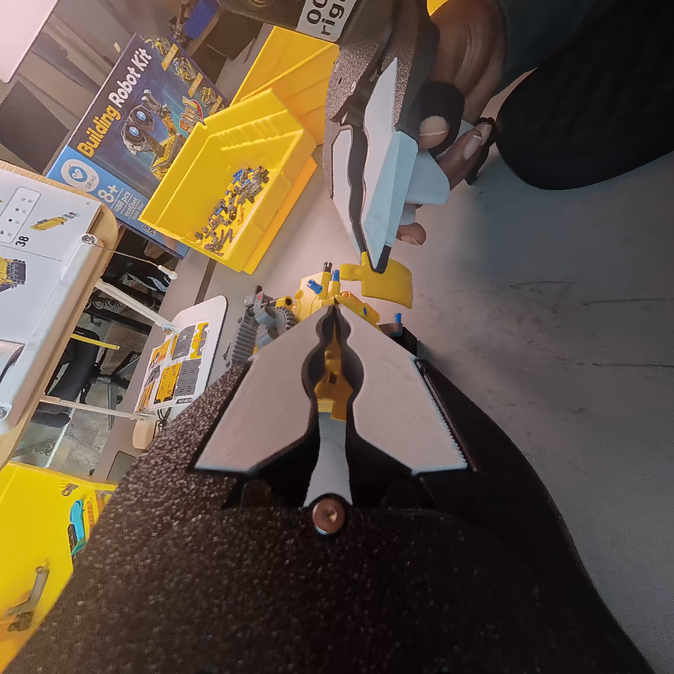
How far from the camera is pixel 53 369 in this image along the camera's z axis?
285 millimetres

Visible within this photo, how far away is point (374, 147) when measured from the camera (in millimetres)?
147

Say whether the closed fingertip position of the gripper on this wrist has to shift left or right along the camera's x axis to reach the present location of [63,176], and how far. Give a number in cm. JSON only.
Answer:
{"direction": "left", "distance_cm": 43.3}

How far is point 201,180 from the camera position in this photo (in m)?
0.55

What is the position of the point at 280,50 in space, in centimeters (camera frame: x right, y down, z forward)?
(-8.8, -45.0, 44.4)

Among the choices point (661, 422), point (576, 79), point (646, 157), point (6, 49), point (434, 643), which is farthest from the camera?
point (6, 49)

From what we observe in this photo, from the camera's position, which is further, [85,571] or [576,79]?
[576,79]

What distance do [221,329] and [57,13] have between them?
549 millimetres

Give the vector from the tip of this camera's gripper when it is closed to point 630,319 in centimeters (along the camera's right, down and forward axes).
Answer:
(15.9, 0.5, 0.0)

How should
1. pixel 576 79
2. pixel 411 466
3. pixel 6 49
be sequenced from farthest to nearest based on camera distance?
pixel 6 49, pixel 576 79, pixel 411 466

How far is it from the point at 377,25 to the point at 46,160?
1973 mm

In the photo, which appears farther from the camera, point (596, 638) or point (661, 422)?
point (661, 422)

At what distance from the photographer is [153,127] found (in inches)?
19.71

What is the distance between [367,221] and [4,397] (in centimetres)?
33.3

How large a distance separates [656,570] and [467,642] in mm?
152

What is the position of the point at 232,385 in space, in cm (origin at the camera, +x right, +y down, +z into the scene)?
(-3.2, 1.5, 8.6)

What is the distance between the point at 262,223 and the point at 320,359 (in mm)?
323

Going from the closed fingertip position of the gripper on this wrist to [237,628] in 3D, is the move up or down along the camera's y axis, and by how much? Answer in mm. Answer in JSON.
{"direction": "down", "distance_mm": 55}

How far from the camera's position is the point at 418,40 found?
128 millimetres

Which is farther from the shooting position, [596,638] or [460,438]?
[460,438]

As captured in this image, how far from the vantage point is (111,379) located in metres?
1.95

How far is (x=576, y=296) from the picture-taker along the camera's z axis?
0.17 metres

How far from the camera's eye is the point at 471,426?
74mm

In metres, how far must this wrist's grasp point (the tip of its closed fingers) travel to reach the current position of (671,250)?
0.18

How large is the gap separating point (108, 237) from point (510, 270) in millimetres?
434

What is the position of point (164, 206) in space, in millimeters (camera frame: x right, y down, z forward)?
(-323, -244, 530)

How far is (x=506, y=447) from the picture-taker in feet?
0.23
